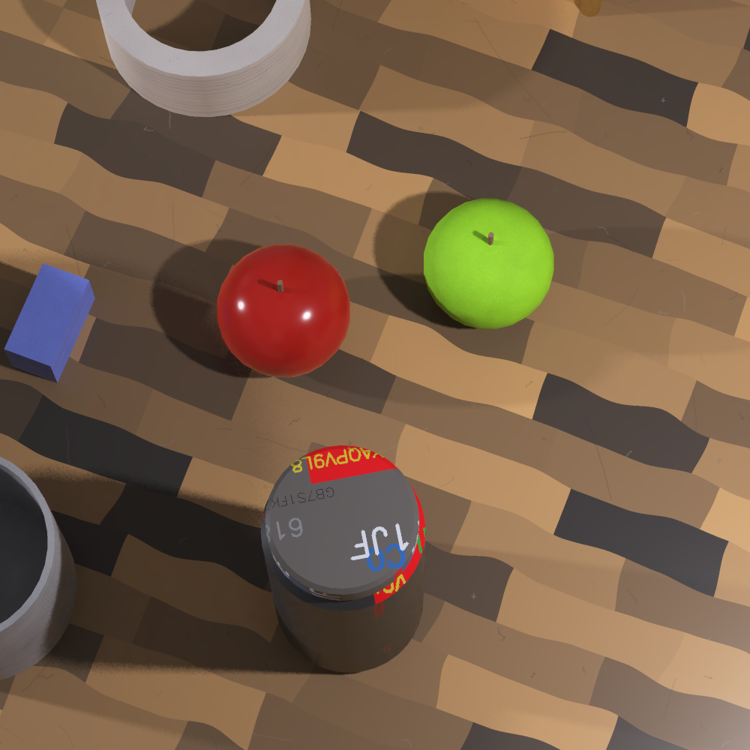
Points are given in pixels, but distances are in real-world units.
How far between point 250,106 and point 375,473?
0.281 metres

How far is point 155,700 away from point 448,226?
0.255m

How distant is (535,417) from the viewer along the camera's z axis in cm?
123.9

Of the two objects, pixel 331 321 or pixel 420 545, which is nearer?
pixel 420 545

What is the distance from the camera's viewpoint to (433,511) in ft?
4.022

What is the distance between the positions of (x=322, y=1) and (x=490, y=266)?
0.187 m

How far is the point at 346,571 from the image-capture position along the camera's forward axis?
1.060 meters

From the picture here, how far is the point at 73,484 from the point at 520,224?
241mm

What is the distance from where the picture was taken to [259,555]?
1220mm

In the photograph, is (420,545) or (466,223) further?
(466,223)

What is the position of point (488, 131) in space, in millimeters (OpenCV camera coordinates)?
(55, -118, 1284)

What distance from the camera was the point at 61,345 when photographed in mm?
1228

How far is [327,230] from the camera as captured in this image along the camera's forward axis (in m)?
1.269

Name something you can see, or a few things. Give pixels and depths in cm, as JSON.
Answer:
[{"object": "block", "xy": [49, 322], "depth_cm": 122.9}]

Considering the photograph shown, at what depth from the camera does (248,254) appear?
1.221 meters

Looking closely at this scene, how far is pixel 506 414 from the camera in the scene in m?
1.240

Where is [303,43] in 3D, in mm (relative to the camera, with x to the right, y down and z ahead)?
(-35, -162, 1285)
